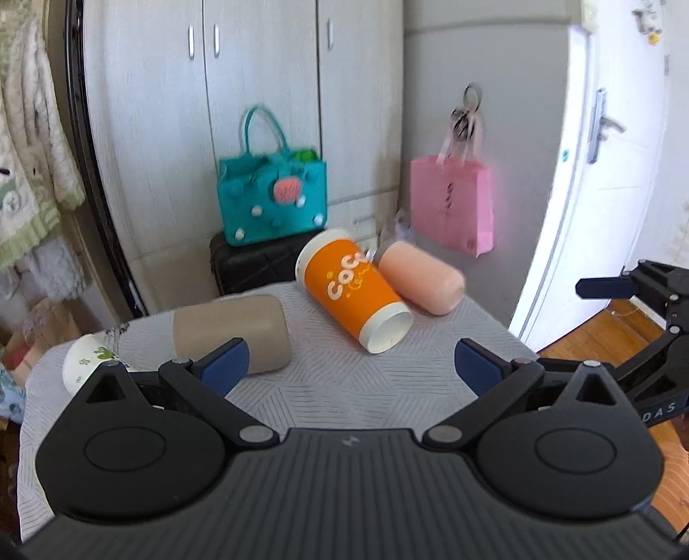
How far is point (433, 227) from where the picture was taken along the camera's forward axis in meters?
1.031

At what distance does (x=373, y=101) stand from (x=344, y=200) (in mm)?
378

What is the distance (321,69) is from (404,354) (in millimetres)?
907

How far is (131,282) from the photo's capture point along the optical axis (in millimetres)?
865

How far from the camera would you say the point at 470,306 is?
39.3 centimetres

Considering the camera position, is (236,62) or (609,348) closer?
(236,62)

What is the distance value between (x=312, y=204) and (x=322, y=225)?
0.083 metres

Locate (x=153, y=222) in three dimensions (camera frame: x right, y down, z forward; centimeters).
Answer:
(-57.7, -13.5, 82.3)

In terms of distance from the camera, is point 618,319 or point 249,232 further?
point 618,319

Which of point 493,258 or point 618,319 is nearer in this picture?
point 493,258

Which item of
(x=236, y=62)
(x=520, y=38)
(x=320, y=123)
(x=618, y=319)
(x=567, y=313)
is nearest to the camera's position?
(x=520, y=38)

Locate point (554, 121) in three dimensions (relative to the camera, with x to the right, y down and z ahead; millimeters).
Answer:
(498, -355, 601)

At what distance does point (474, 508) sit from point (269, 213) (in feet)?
2.714

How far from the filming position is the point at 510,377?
0.267 ft

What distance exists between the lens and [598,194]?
29.99 inches

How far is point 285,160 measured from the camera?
0.802 metres

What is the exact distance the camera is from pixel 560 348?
1157 mm

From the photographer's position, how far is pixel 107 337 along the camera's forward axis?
0.316 m

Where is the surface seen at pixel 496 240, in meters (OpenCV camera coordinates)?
(0.443, -0.082, 0.888)

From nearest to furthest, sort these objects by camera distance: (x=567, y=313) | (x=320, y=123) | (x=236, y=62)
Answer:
1. (x=236, y=62)
2. (x=320, y=123)
3. (x=567, y=313)

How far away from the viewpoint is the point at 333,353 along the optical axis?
1.078 feet

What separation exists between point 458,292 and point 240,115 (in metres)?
0.789

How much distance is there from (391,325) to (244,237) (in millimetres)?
616
